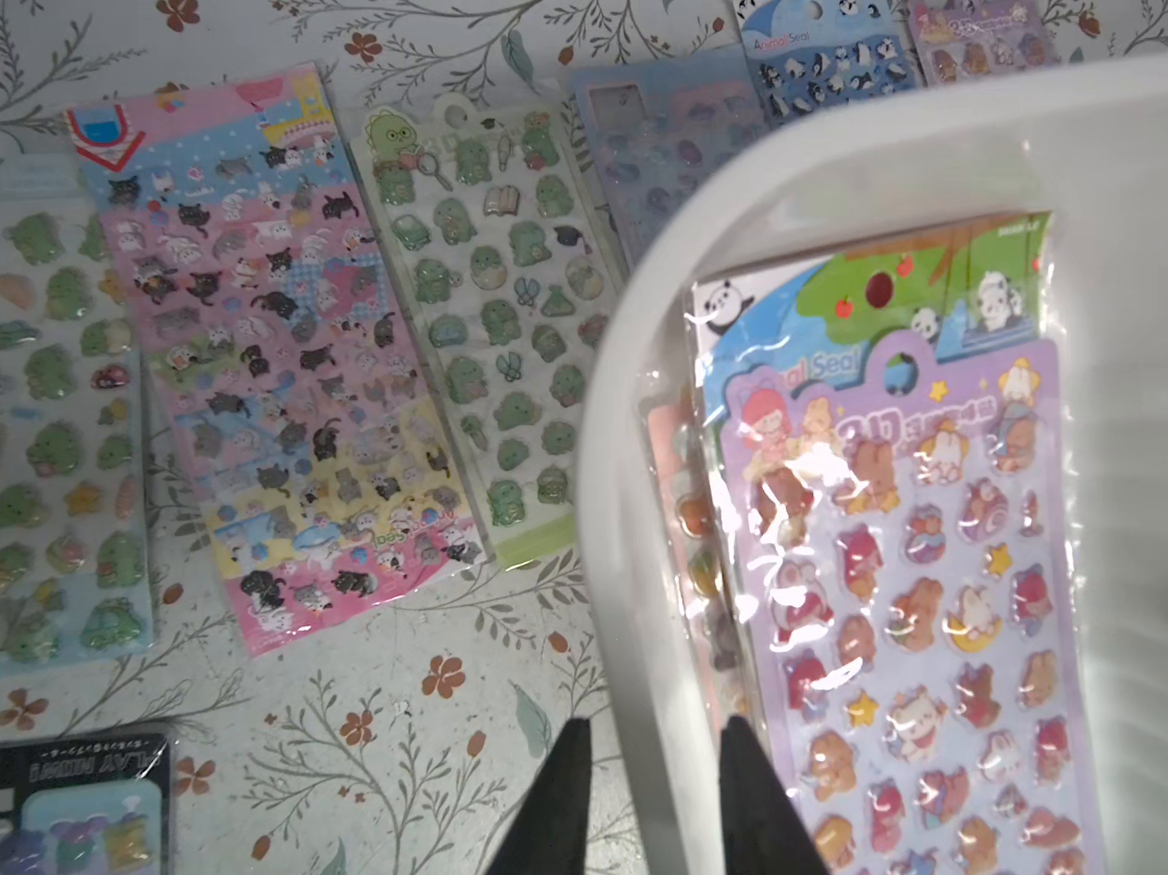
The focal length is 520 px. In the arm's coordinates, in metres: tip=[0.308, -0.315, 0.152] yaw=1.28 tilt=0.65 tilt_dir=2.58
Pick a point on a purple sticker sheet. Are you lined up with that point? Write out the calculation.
Purple sticker sheet: at (895, 554)
Spot straight below the gripper: (590, 626)
Gap right in the image ≈ 0.061 m
Gap up in the image ≈ 0.032 m
Image right, in the arm's axes = (cos(yaw), sin(yaw)) = (cos(1.28), sin(1.28)) = (0.287, 0.958)
Image up, in the arm's axes = (-sin(yaw), cos(yaw)) = (-0.958, 0.287)
Move = gap right × image right + gap up × image up = 0.061 × (0.287, 0.958) + 0.032 × (-0.958, 0.287) = (-0.013, 0.068) m
Goal = tip + move = (0.308, -0.315) + (-0.013, 0.068) = (0.295, -0.247) m
Distance to move = √((-0.013)² + 0.068²) = 0.069 m
Lined up (within 0.02 m)? 0.069 ≥ 0.02, so no
